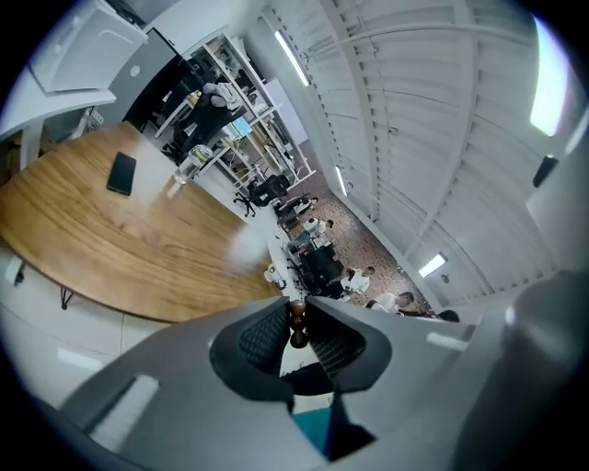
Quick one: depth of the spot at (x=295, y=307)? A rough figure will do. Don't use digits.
ninety-six millimetres
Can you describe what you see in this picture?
A fisheye view shows a gripper in front of a wooden table with a black phone on it, in a workspace with shelves, people and a white ceiling with bright lights.
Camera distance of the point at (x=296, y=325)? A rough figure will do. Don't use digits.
ninety-six millimetres
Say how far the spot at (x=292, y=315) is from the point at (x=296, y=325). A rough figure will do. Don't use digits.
nine millimetres
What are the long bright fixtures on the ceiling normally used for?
Lighting the room
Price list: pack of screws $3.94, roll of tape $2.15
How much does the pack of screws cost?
$3.94
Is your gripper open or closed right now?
It is nearly closed, with its jaws gripping a small brown object.
